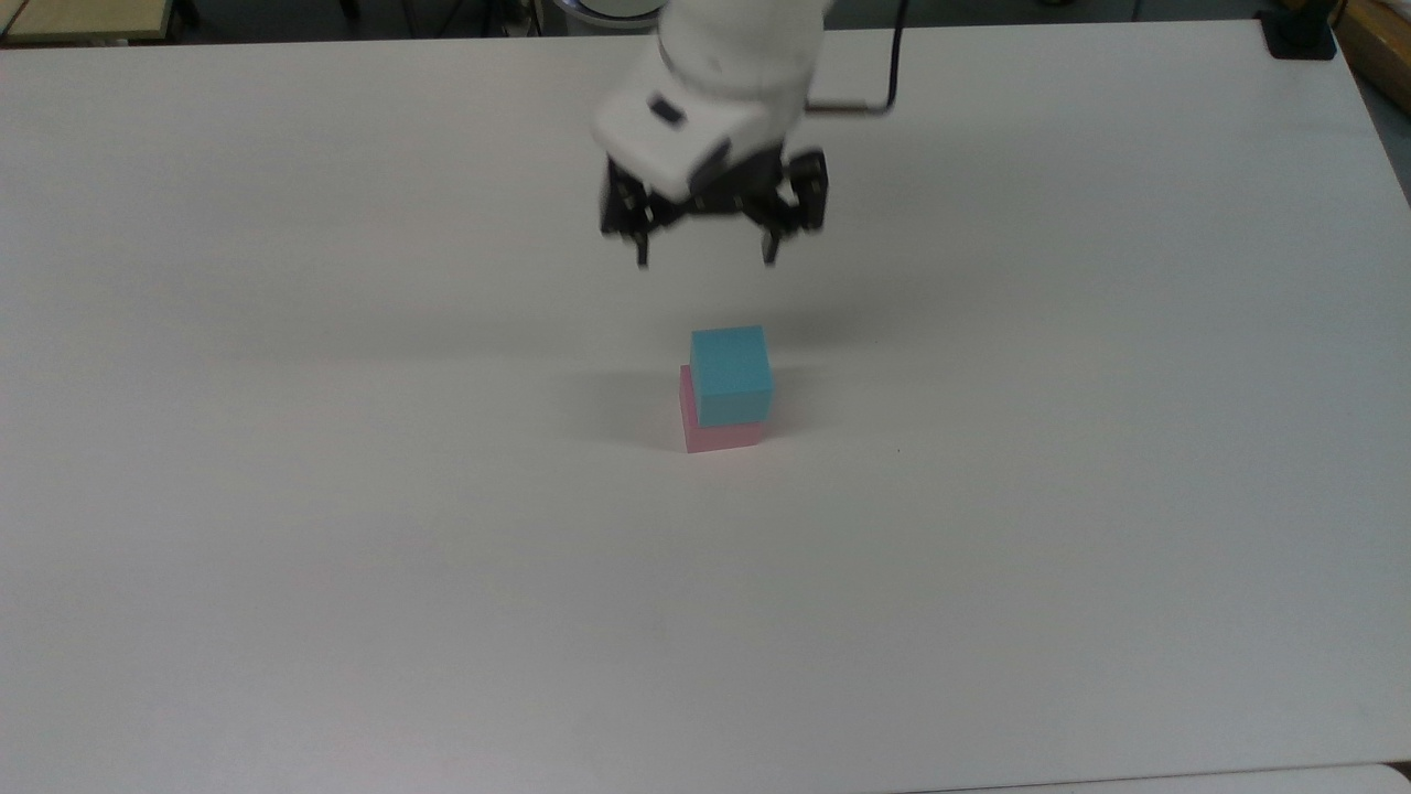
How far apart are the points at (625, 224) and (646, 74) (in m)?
0.157
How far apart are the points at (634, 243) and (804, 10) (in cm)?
24.5
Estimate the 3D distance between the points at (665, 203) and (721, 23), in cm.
19.2
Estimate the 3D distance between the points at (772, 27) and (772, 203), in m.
0.192
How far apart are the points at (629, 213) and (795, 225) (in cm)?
11.4
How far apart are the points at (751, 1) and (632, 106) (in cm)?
8.8
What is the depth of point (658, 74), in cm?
51.2
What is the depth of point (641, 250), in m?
0.681
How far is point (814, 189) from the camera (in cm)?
63.2
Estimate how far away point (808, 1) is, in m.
0.463
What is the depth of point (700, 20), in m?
0.476
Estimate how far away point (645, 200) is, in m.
0.661
